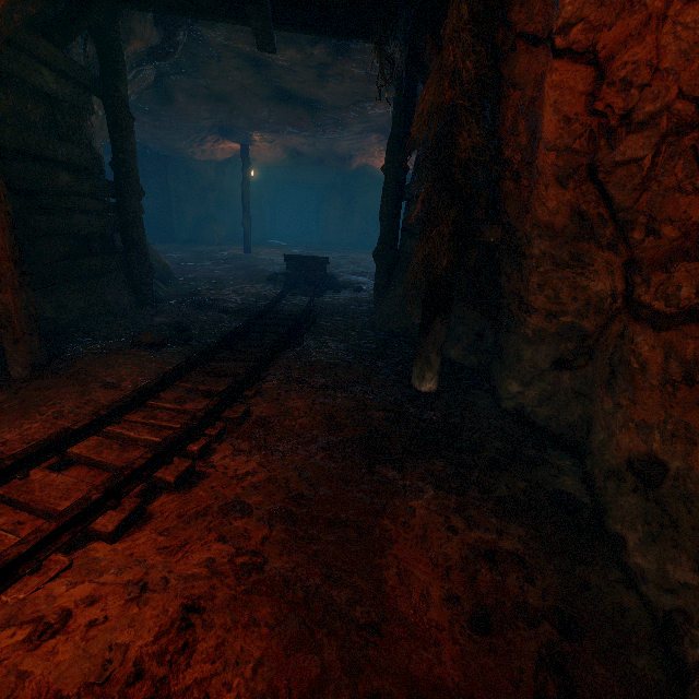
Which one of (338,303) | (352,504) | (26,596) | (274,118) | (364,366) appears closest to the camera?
(26,596)

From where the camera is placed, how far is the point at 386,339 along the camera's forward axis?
18.3 ft

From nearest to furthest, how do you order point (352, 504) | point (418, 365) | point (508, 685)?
point (508, 685), point (352, 504), point (418, 365)

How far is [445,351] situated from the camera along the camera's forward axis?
498 centimetres

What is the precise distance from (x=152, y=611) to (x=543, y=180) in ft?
11.3

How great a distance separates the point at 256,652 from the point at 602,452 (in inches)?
93.4

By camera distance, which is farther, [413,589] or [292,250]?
[292,250]

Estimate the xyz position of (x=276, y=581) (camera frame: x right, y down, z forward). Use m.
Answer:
(-0.35, 1.12, 1.69)

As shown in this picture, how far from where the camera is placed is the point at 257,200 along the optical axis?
85.4 feet

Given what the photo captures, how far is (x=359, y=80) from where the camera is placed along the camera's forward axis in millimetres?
8367

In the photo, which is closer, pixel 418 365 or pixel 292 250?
pixel 418 365

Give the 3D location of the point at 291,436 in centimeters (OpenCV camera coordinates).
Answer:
(-50, 75, 302)

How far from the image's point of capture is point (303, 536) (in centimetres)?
207

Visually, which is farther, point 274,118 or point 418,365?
point 274,118

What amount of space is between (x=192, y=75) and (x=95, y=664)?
11.3 meters

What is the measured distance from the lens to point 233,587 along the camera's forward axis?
1.60m

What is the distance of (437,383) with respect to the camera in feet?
13.0

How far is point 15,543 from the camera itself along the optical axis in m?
1.64

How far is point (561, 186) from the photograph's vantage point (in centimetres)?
247

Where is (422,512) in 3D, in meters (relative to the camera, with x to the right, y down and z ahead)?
(0.48, 1.07, 2.29)

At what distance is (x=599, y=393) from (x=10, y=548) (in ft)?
11.5

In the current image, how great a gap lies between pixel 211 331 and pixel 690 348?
17.7ft

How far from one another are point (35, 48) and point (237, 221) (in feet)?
71.7
